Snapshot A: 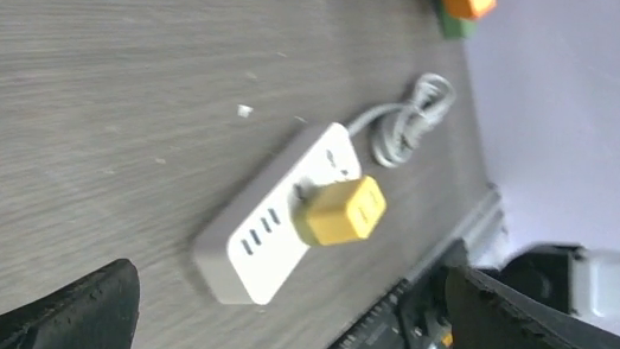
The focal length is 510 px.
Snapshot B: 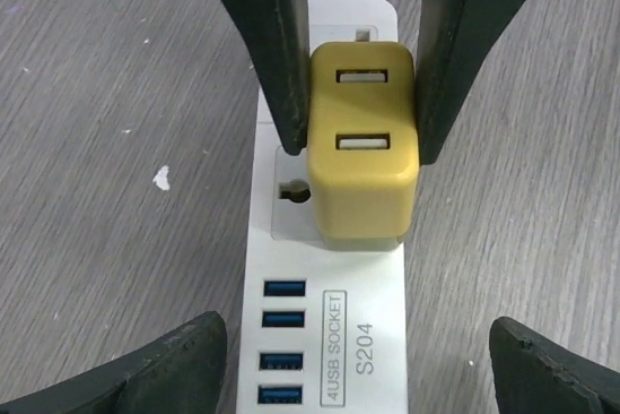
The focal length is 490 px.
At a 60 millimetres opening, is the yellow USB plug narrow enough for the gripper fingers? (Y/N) Y
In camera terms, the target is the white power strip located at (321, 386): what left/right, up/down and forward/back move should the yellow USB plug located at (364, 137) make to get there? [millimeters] 12 to the left, 63 down, 25 forward
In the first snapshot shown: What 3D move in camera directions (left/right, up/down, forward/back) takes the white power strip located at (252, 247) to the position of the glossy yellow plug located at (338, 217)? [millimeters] 51 to the right, 17 up, 9 forward
